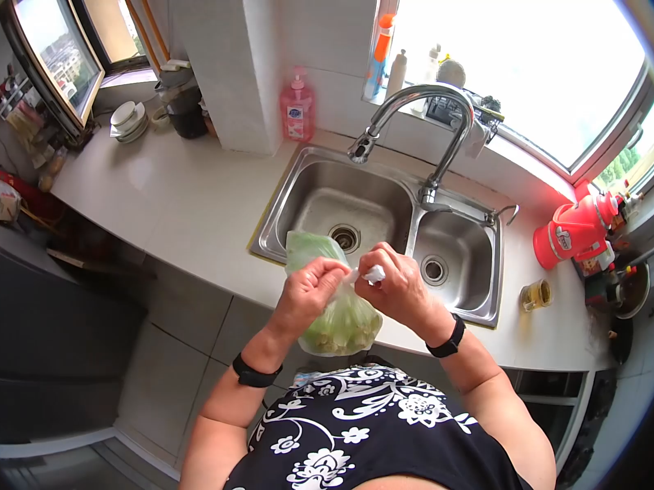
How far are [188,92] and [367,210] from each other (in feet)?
2.51

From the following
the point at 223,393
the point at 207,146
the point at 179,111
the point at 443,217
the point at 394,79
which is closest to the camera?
the point at 223,393

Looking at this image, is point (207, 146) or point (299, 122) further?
point (207, 146)

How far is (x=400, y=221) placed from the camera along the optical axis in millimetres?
835

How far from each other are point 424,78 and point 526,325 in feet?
2.71

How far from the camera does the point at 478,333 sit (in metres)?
0.60

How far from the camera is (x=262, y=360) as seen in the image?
0.979 feet

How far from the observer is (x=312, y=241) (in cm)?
45.7

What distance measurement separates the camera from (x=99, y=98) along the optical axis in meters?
0.85

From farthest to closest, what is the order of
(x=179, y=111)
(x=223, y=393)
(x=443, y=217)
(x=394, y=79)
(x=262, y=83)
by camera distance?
1. (x=443, y=217)
2. (x=179, y=111)
3. (x=394, y=79)
4. (x=262, y=83)
5. (x=223, y=393)

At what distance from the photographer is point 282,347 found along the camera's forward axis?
309 mm

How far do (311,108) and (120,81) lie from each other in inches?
47.61

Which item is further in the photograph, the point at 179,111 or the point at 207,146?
the point at 207,146

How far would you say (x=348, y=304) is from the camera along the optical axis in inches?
13.21

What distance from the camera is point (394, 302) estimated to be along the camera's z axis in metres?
0.30

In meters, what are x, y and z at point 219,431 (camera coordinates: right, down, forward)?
(-0.138, 0.259, 0.250)

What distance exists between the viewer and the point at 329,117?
773 millimetres

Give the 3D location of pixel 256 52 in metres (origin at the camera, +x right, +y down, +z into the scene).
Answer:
(-0.149, -0.432, 0.427)

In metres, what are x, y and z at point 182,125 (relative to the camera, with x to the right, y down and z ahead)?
(-0.497, -0.416, 0.702)

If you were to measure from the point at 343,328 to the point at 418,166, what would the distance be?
0.67 metres

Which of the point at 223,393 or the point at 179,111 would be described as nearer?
the point at 223,393

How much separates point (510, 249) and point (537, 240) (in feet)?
0.54

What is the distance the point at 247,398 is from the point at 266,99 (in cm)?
65.5
